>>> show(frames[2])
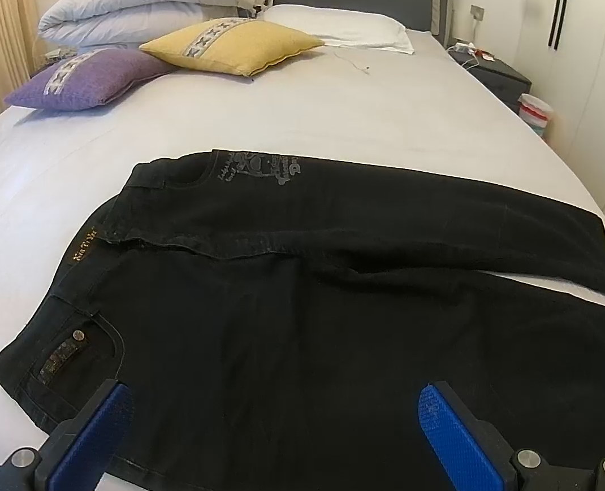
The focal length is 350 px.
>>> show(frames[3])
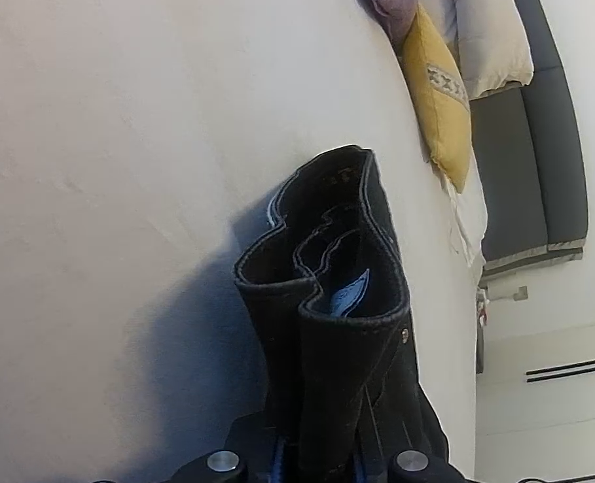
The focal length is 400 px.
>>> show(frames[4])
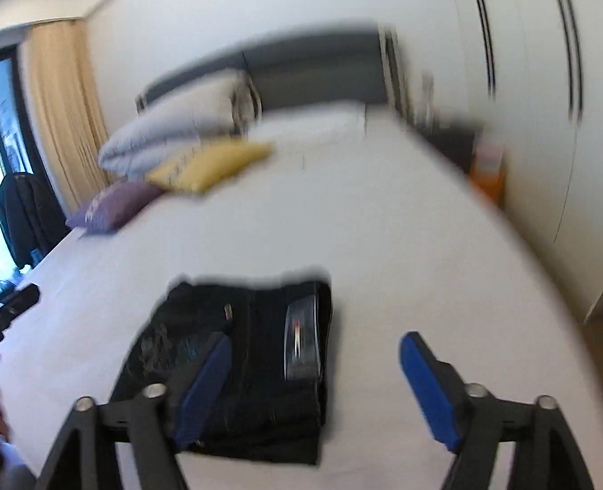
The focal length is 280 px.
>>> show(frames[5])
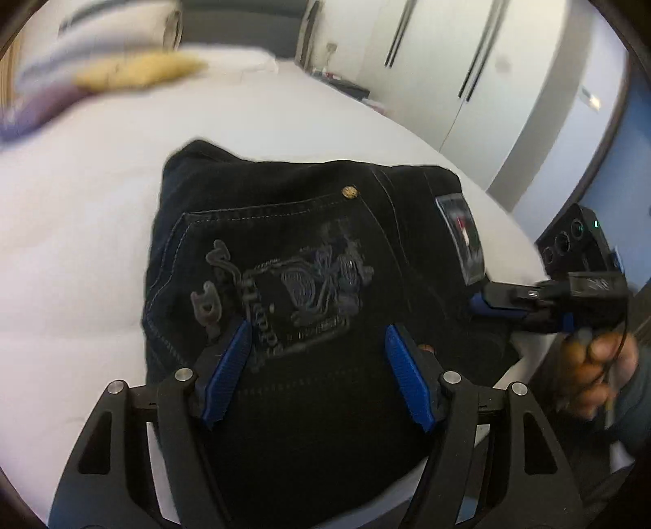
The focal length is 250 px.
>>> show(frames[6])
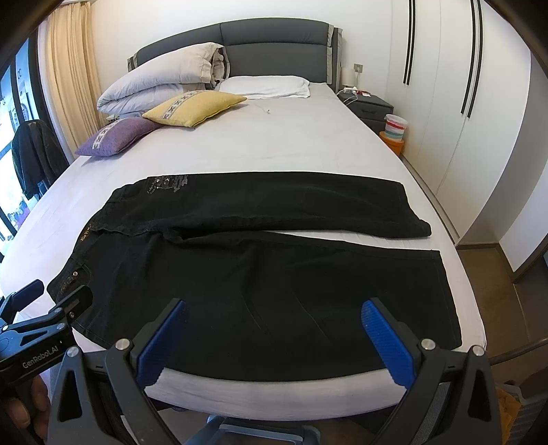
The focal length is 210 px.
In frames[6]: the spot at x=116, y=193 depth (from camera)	51 cm
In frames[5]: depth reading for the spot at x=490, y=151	107 cm
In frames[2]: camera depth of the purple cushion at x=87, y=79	83 cm
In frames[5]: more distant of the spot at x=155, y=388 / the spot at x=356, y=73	the spot at x=356, y=73
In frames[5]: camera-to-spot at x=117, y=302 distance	13 cm
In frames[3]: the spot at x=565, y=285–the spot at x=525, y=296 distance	31 cm
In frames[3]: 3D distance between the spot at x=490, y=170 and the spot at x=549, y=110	52 cm
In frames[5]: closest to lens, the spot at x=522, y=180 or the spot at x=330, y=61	the spot at x=522, y=180
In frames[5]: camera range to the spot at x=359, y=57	187 cm
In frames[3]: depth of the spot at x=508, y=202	218 cm
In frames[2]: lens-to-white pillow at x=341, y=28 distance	147 cm
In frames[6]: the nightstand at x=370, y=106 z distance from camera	172 cm
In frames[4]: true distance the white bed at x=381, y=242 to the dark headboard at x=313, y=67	195 cm
